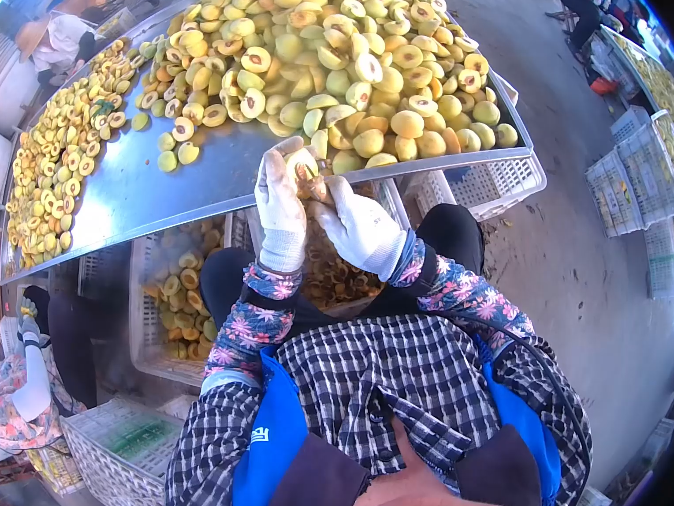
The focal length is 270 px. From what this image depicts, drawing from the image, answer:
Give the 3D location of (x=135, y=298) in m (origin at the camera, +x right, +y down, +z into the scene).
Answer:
(-0.591, 0.143, 0.632)

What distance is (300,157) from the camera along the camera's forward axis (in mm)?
302

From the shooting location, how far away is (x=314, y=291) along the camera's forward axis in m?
0.712

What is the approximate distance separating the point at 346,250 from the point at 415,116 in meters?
0.293

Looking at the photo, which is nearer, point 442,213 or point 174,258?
point 442,213

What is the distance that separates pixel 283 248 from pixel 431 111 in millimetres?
380

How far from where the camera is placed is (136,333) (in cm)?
62.4

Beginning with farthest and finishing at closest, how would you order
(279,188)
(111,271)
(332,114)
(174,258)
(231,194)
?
(111,271) → (174,258) → (231,194) → (332,114) → (279,188)

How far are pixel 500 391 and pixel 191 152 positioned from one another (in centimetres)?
67.8

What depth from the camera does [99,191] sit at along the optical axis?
558 millimetres

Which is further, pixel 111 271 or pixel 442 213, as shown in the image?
pixel 111 271

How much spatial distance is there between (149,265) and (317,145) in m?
0.654

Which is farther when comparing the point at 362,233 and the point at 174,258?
the point at 174,258

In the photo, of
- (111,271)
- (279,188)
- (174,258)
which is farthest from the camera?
(111,271)

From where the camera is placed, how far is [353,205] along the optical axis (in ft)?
1.002

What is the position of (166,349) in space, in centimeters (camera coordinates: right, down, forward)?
(-54.9, 32.4, 72.1)

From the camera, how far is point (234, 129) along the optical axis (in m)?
0.546

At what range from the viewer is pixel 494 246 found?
812 mm

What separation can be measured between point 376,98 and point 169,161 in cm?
48.5

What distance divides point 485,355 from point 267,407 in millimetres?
252

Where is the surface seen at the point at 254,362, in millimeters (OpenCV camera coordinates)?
(-106, 146, 326)

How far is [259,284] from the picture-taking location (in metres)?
0.309

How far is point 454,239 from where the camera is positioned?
463 millimetres
